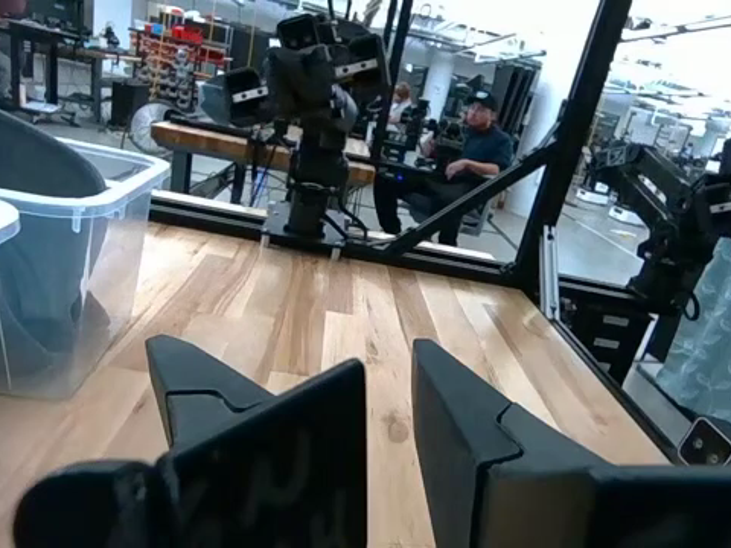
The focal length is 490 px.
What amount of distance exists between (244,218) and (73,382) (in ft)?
1.577

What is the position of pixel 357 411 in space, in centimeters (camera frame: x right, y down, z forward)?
(-0.1, 1.9, 6.9)

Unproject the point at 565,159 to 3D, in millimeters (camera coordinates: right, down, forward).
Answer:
(309, -177, 750)

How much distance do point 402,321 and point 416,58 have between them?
13.244ft

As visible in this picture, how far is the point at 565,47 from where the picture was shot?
13.398 feet

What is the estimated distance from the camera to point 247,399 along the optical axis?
0.088 m

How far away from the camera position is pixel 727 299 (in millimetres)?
2379

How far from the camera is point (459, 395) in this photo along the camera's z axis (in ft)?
0.250

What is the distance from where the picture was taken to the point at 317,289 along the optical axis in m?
0.647

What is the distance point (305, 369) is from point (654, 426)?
353 millimetres

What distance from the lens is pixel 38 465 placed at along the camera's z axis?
30.4 centimetres

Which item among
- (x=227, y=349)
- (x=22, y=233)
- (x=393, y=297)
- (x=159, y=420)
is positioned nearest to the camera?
(x=22, y=233)

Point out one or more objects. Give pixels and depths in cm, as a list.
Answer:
- bins (87, 229): 33.0 cm

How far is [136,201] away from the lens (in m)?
0.423

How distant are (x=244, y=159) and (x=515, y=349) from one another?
4.954ft

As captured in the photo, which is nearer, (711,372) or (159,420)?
(159,420)

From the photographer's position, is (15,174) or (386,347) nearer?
(15,174)

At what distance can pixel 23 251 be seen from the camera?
31.9 centimetres
